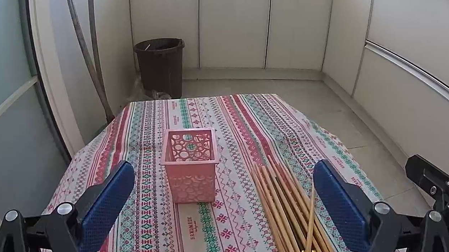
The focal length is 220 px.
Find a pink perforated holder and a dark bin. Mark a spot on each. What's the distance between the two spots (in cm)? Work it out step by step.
Pink perforated holder: at (190, 164), depth ~ 27.8 cm
Dark bin: at (161, 67), depth ~ 100.4 cm
Offset across the image ~ 35.4 cm
Depth offset = 100.4 - 27.8 = 72.6 cm
Total distance = sqrt(offset across the image**2 + depth offset**2) = sqrt(35.4**2 + 72.6**2) = 80.8 cm
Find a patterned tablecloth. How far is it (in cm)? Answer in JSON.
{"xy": [154, 229], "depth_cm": 27.7}
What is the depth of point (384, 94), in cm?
79.3
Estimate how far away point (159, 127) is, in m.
0.50
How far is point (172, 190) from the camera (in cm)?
30.4
